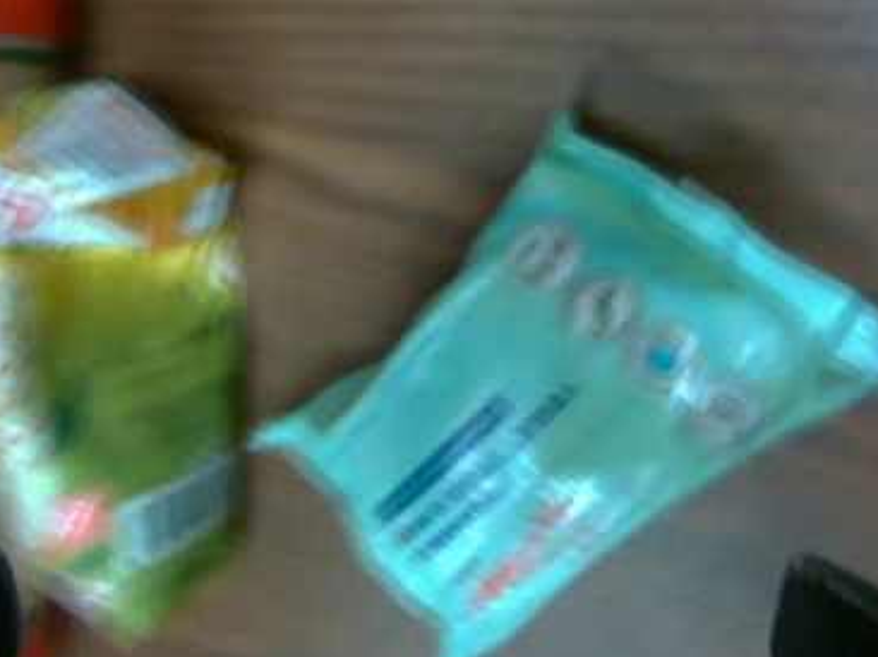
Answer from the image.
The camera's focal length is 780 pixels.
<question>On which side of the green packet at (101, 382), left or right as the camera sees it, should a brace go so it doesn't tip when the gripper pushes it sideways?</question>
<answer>left</answer>
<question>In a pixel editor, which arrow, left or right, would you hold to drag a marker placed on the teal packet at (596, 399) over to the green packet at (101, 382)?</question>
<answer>left</answer>
